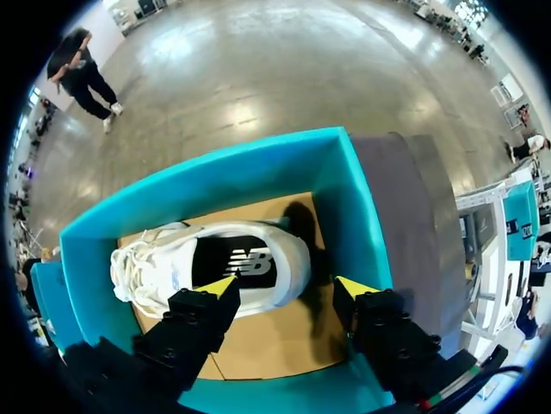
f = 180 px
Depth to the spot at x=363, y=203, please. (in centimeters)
approximately 10.8 cm
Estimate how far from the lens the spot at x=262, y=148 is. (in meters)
approximately 0.109 m
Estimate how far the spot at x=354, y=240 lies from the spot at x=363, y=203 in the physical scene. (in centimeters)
approximately 3.8 cm
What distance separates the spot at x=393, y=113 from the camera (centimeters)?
approximately 122.5 cm
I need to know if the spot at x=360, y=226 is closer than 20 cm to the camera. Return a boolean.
true
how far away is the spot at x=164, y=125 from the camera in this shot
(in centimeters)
approximately 111.5 cm
